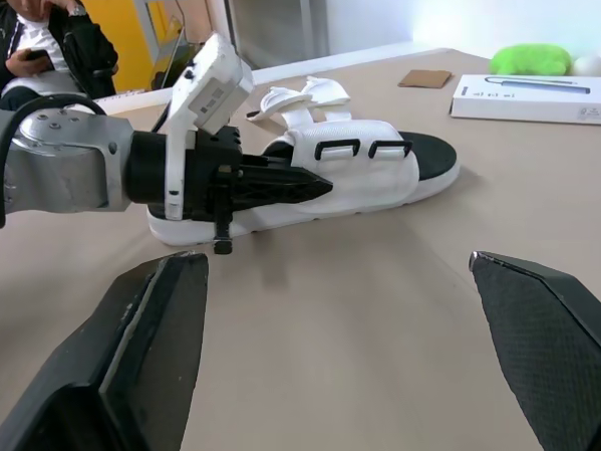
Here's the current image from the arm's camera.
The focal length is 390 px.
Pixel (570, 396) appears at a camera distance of 7 cm.
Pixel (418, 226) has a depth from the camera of 30 cm.
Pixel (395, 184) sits 31 cm from the camera.
